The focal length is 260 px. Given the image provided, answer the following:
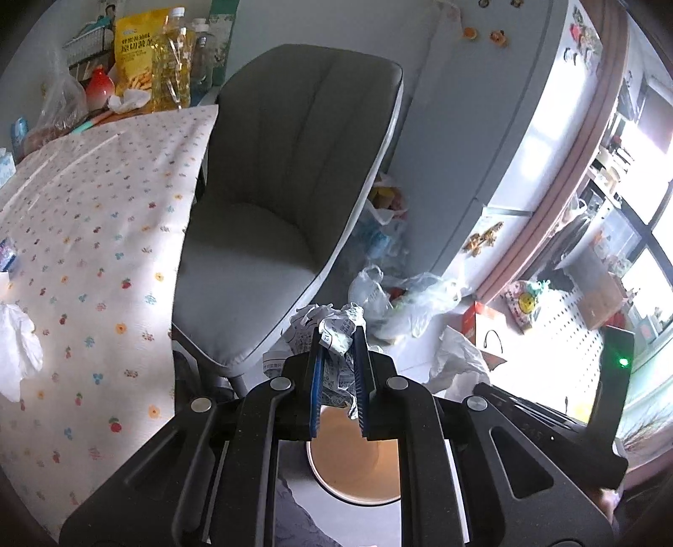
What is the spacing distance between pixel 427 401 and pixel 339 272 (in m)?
1.105

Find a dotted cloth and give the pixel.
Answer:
(93, 236)

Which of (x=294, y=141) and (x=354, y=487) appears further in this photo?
(x=294, y=141)

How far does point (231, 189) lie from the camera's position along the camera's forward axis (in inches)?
26.00

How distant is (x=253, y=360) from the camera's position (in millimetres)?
428

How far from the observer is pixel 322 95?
495mm

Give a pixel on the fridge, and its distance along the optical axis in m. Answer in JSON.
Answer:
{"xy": [496, 126], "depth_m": 0.574}

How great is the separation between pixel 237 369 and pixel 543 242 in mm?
1304

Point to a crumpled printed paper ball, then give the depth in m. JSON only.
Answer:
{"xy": [332, 326], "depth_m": 0.116}

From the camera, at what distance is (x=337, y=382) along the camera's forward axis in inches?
4.63

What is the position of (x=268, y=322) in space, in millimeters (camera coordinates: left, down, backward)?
(124, 97, -459)

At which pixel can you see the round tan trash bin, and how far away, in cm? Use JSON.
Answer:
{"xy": [353, 459], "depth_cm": 49.5}

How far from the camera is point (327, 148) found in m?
0.515

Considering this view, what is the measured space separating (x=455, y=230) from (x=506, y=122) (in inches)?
16.45

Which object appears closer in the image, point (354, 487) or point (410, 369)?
point (354, 487)

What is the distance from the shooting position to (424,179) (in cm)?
92.3

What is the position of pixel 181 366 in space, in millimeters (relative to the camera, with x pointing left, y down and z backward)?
(502, 314, -685)

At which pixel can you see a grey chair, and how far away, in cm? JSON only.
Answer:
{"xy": [278, 189], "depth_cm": 64.0}

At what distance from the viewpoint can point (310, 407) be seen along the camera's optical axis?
0.069 metres

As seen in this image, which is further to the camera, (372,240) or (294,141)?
(372,240)

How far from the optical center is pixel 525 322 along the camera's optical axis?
113.9cm

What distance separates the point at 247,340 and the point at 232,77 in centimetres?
64.0
